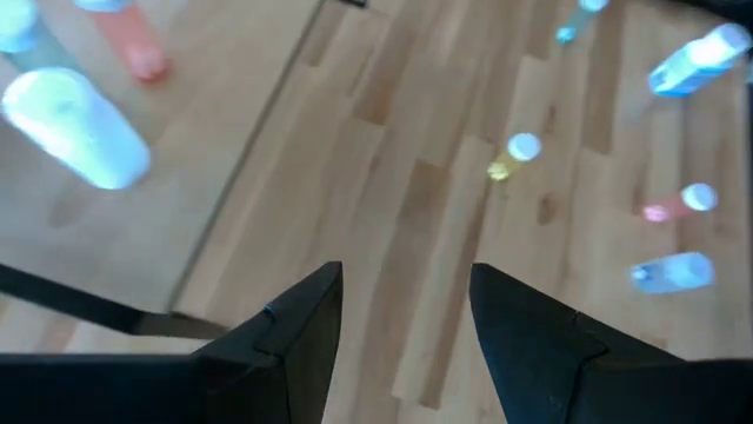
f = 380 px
**If the white bottle near (55, 107) stays put, which way does the white cap near (699, 193) go to reach it, right or left?**
left

**what vertical direction in the picture gets the gripper away from the white bottle near (55, 107), down or up?**
down

**Would the gripper's fingertips stop short of the white cap near (699, 193) on a forward move of 6 inches? Write 1 for yes and 0 for no.**
1

**To reach the white cap near (699, 193), which is stationary, would the white bottle near (55, 107) move closer to the camera or farther from the camera?**
farther

**Where is the white bottle near (55, 107) vertically in the frame compared to the white cap near (699, 193), up or down?**
up

